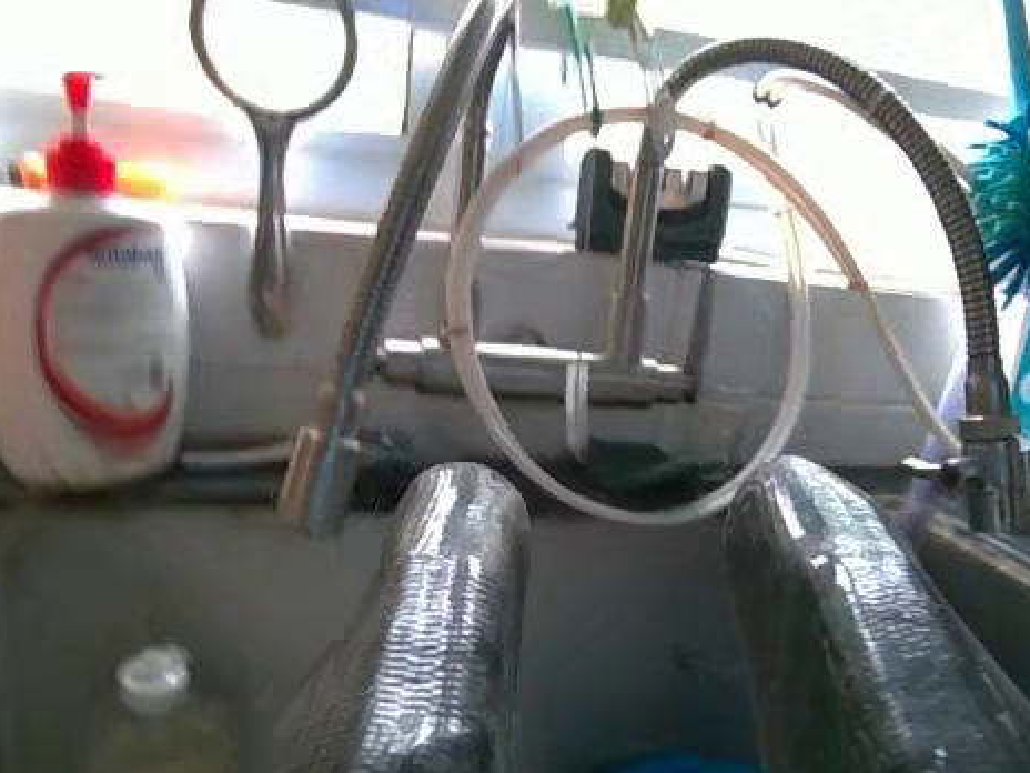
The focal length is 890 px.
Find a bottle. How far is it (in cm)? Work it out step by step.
Pixel: (81, 289)
Edges: (83, 74), (83, 487)
Size in pixels = 487 − 74 = 413 px
Physical size ≈ 18.5 cm
Distance = focal length × physical size / size in pixels = 890 × 18.5 / 413 = 39.9 cm
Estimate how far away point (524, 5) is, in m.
0.437
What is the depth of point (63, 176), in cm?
39.5
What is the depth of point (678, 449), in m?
0.531
